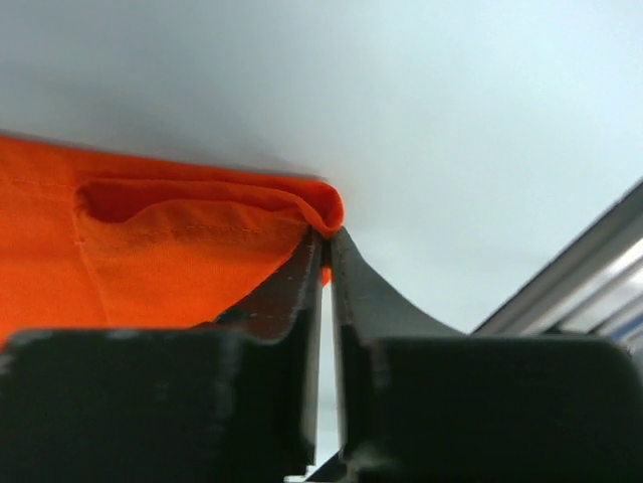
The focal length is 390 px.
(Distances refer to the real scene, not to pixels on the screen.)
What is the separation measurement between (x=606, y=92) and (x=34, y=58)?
0.170m

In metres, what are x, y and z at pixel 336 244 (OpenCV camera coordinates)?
(0.003, 0.000, 0.132)

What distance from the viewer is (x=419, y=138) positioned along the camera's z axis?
0.420 feet

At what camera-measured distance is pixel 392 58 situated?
11.3 cm

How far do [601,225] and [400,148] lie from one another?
98 mm

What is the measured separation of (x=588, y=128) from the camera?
13.4 centimetres

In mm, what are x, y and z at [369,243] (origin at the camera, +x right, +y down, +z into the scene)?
(16, -1, 151)

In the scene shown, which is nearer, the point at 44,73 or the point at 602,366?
the point at 602,366

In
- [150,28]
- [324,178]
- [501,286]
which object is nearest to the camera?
[150,28]

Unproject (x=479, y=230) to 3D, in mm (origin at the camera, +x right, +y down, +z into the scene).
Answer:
(60, -5, 154)

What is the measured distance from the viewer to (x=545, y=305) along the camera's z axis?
0.186m

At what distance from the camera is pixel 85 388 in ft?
0.113

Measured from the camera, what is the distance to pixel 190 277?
0.149 m

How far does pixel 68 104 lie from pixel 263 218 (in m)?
0.066

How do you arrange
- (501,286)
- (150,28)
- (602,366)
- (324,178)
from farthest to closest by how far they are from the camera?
1. (501,286)
2. (324,178)
3. (150,28)
4. (602,366)

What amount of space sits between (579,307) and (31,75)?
23.0 cm

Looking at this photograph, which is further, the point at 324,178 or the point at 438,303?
the point at 438,303

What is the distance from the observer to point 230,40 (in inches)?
4.14

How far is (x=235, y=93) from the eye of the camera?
4.46 inches

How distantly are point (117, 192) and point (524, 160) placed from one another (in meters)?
0.140

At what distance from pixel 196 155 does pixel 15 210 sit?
0.066 meters

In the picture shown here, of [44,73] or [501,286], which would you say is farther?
[501,286]

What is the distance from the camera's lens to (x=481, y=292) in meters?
0.175
